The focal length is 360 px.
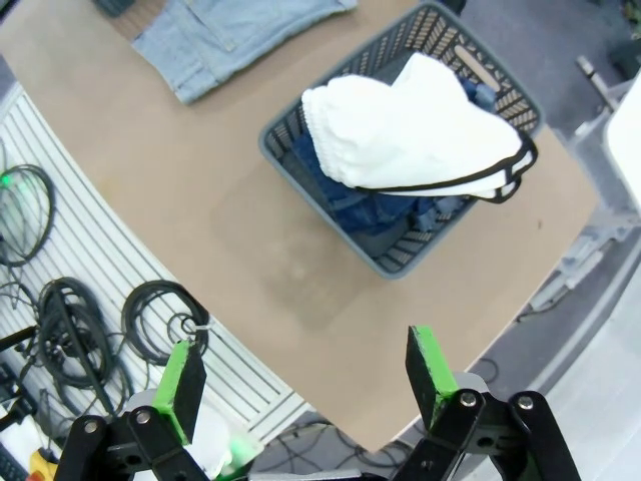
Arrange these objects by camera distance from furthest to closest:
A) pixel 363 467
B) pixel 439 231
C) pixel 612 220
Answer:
pixel 363 467 → pixel 612 220 → pixel 439 231

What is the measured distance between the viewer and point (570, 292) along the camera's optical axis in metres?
1.43

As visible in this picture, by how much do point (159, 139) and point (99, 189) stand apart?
129mm

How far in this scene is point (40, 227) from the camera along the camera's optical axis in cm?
63.5

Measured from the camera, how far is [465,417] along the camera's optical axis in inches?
3.34

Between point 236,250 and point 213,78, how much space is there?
25.0 centimetres

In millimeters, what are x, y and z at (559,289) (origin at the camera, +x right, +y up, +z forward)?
(1100, -182, 1426)

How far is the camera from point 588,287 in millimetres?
1431

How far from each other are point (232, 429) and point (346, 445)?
36.46 inches

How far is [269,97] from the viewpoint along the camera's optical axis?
50.1cm

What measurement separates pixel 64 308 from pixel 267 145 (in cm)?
55.0

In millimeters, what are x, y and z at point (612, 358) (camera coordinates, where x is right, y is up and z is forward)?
(1300, -484, 1196)

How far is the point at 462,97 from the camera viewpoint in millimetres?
337

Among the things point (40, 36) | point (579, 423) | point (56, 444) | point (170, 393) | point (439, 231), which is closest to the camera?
point (170, 393)

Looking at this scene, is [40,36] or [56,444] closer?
[40,36]

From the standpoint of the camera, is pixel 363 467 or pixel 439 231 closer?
pixel 439 231

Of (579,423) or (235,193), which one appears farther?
(579,423)

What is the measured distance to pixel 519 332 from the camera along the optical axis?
143.6 centimetres

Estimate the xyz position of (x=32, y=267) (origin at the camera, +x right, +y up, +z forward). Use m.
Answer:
(-0.654, -0.040, 0.643)

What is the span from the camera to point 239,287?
20.20 inches

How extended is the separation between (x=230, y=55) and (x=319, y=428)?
1.39 metres

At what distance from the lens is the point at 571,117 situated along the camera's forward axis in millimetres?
1390

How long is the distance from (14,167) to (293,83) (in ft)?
2.20
